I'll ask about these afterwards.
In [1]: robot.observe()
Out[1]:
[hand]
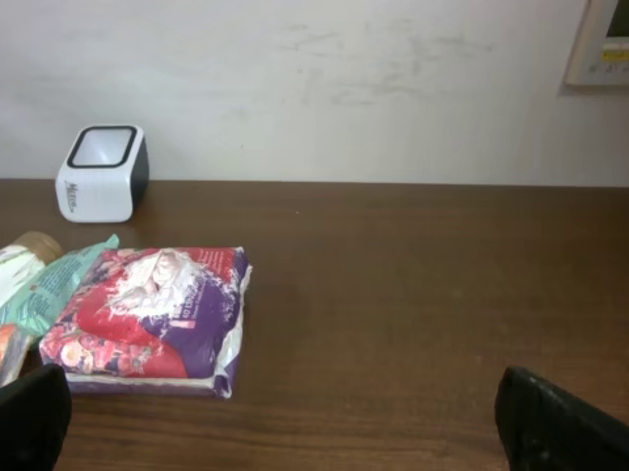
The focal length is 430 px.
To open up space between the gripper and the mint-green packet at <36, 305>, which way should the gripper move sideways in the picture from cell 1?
Right
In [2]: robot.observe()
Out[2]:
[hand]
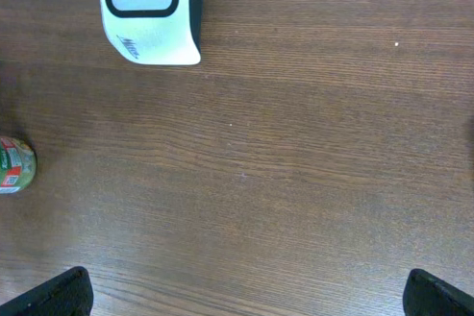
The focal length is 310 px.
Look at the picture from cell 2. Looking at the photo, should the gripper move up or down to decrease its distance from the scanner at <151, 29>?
Up
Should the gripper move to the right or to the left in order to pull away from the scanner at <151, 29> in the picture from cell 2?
Right
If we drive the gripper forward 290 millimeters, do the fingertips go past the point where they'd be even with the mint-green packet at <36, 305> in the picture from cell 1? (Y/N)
Y
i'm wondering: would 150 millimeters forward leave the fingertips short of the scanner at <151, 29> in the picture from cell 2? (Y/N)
Y
